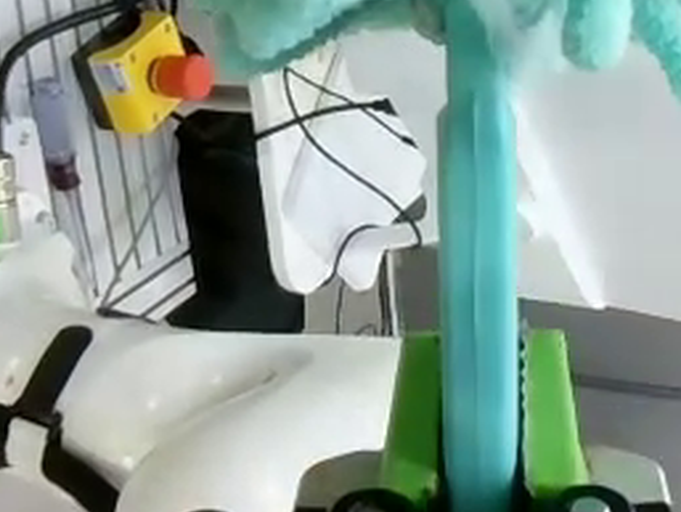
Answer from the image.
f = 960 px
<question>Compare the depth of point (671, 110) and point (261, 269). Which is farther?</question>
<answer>point (261, 269)</answer>
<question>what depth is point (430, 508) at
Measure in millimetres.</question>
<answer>118</answer>
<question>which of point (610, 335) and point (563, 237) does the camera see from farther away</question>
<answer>point (610, 335)</answer>
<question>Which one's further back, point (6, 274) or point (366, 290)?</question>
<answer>point (366, 290)</answer>
